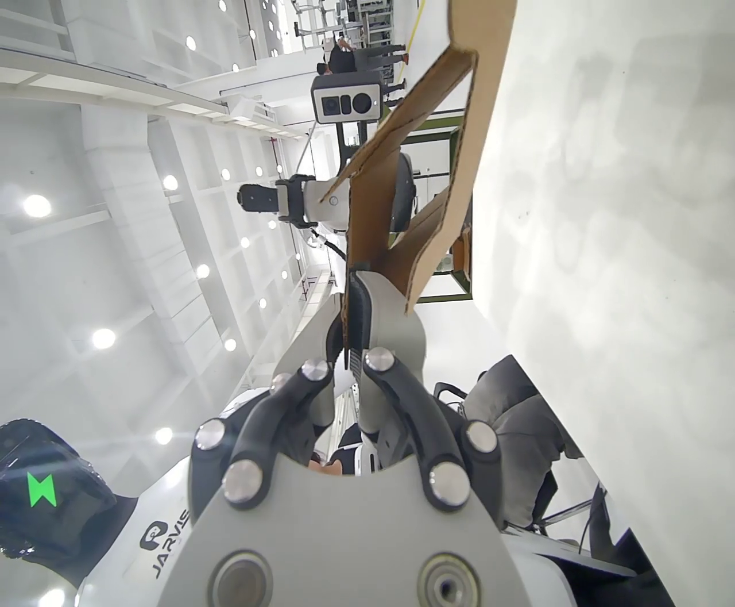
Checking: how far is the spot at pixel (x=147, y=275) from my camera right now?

Roughly 3.89 metres.

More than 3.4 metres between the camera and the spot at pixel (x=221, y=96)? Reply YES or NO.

YES.

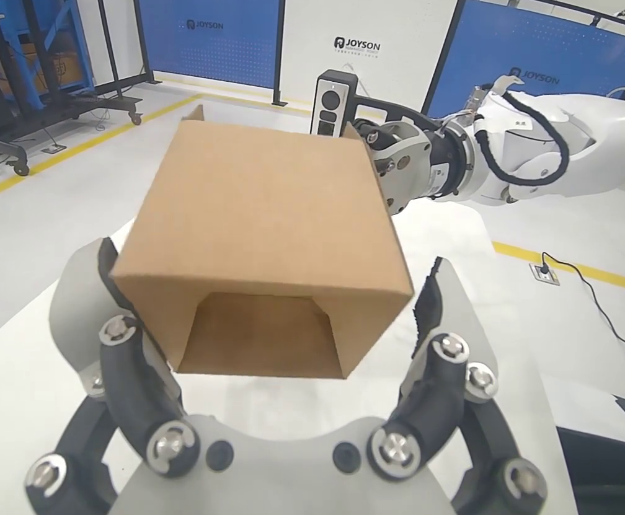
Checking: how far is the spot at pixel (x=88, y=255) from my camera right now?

Roughly 0.09 metres.

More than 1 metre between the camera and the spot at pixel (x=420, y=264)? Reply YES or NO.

NO.

